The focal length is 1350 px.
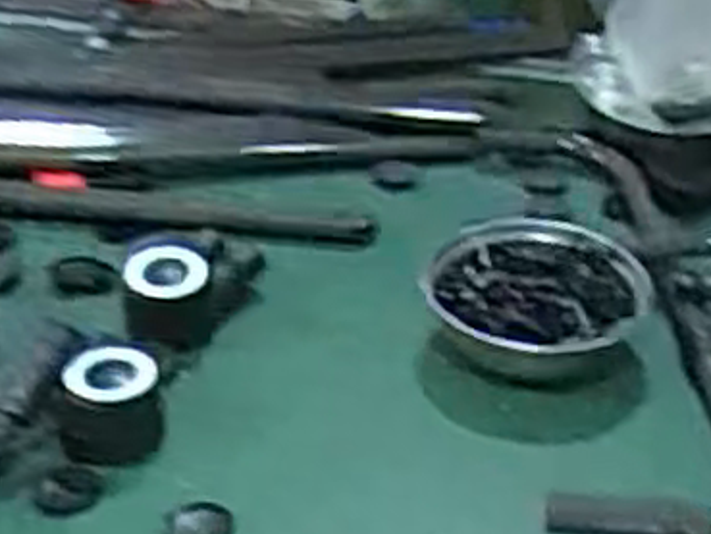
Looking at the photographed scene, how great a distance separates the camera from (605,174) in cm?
111.1

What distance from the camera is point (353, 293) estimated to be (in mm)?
955

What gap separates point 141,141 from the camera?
113.5 cm

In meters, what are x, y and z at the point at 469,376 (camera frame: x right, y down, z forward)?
(0.073, 0.071, 0.864)

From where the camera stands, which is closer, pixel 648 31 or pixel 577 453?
pixel 577 453

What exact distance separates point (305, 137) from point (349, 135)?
36 millimetres

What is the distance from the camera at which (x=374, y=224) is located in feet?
3.32

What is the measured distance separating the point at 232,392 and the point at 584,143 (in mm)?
416

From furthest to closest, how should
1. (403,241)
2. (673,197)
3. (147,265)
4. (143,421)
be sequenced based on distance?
(673,197), (403,241), (147,265), (143,421)

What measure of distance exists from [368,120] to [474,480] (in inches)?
16.49

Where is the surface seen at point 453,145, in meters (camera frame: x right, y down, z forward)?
(0.082, -0.101, 1.124)

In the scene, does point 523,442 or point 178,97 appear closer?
point 523,442

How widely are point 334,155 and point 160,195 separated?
0.15m

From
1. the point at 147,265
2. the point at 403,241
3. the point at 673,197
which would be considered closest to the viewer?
the point at 147,265

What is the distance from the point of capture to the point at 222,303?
3.060 feet

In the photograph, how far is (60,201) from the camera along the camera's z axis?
104.5 cm

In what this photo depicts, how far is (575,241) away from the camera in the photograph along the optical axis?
94.2 cm

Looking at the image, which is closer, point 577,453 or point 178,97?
point 577,453

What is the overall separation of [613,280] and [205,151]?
37.4 centimetres

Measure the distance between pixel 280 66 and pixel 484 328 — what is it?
0.46 m

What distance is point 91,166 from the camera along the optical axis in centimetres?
107.4

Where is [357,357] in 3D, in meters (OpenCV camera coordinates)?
(0.002, 0.060, 0.894)

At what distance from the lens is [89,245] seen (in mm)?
1004
